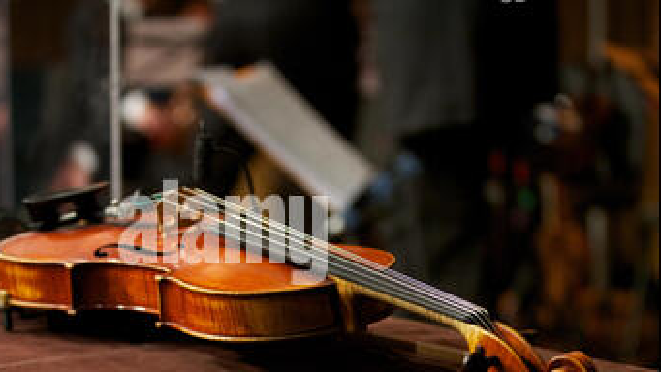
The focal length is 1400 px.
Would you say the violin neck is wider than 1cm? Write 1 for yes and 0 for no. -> 1
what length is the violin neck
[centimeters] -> 13.8cm
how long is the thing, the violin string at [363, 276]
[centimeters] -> 29.4cm
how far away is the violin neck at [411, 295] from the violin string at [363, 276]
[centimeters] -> 5.2cm
